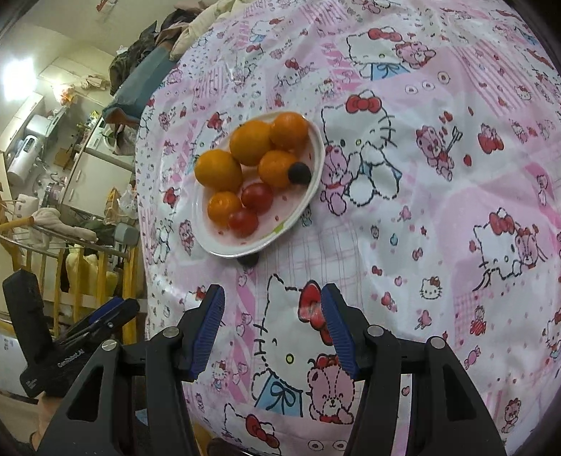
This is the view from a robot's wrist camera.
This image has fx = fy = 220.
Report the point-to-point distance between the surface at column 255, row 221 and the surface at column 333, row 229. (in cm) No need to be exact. ~9 cm.
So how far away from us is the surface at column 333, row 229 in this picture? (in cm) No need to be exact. ~19 cm.
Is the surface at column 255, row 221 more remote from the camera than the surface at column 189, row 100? No.
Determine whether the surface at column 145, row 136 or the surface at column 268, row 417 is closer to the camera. The surface at column 268, row 417.
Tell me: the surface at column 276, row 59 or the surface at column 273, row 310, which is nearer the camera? The surface at column 273, row 310.
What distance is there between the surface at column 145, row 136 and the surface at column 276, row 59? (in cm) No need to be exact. ~36 cm.
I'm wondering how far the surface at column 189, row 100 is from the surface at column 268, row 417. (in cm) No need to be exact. ~59 cm.
